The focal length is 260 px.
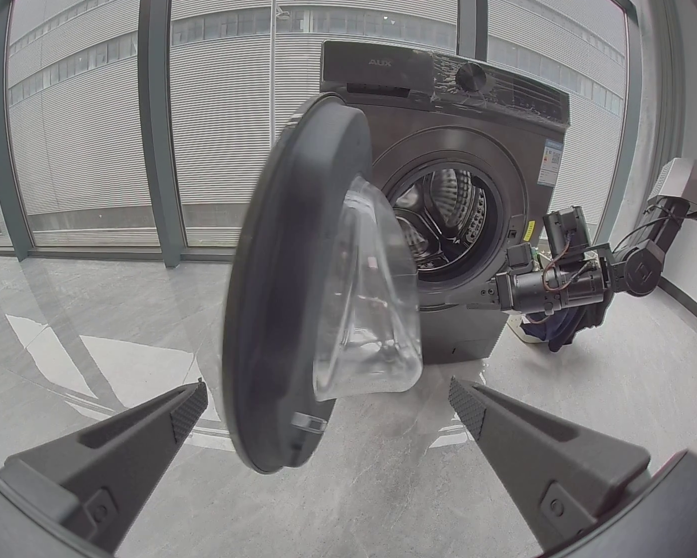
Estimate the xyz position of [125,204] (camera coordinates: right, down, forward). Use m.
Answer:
(-1.264, -0.405, 1.135)

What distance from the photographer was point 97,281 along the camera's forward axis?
40.23 inches

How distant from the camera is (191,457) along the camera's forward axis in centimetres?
49.8

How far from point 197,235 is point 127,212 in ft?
1.522

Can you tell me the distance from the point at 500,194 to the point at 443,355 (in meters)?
0.510

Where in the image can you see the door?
(283, 292)

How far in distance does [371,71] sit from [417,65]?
92mm

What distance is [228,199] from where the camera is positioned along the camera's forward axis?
4.004 ft

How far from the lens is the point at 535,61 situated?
3.168 feet

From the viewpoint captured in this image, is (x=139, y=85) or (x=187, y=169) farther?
(x=187, y=169)

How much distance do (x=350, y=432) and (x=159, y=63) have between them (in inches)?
63.93

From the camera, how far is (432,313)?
707 mm

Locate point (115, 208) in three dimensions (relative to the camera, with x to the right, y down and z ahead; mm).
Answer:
(-1348, -385, 1139)

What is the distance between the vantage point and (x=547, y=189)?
21.35 inches

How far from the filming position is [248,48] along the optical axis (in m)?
0.853

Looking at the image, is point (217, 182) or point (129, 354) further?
point (217, 182)

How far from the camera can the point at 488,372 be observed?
0.817m
